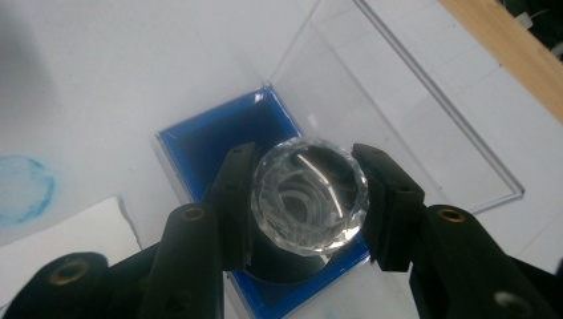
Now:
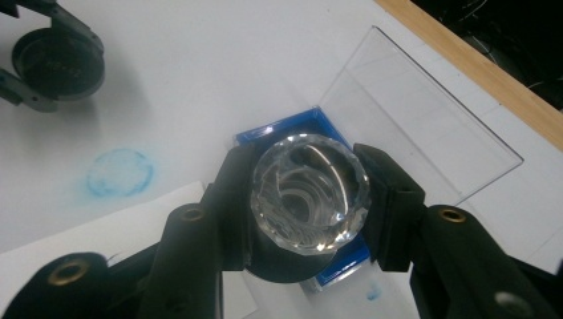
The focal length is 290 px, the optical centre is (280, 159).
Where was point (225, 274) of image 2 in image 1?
hidden
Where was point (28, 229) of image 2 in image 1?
out of view
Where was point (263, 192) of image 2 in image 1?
moved
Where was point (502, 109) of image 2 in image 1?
[502, 72]
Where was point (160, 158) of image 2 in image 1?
[63, 167]
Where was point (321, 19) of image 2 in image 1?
out of view
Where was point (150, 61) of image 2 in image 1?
[46, 22]
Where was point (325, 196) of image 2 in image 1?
moved
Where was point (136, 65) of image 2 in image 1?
[25, 29]
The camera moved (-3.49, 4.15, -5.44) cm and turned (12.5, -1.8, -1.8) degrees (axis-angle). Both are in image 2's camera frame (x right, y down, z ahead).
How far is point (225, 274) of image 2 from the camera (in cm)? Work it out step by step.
Same point in image 1: hidden, so can't triangulate
Depth ≈ 19.6 cm
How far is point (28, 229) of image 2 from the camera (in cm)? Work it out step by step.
Same point in image 1: out of view, so can't triangulate
Depth ≈ 19.7 cm
